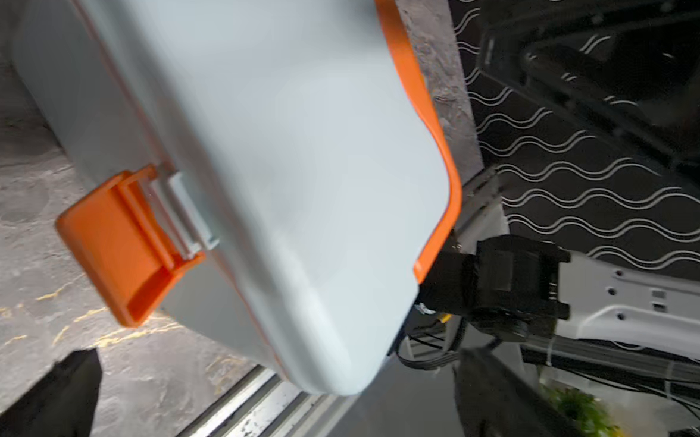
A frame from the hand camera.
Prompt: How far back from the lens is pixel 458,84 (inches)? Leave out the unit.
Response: 25.0

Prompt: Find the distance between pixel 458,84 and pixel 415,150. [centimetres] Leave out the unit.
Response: 46.4

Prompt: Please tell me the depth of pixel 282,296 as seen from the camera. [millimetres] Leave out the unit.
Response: 158

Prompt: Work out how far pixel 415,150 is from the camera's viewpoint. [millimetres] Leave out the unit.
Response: 220

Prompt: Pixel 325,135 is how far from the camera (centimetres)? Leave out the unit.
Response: 16.5

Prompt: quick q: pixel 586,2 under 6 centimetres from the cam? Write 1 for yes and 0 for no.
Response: 0

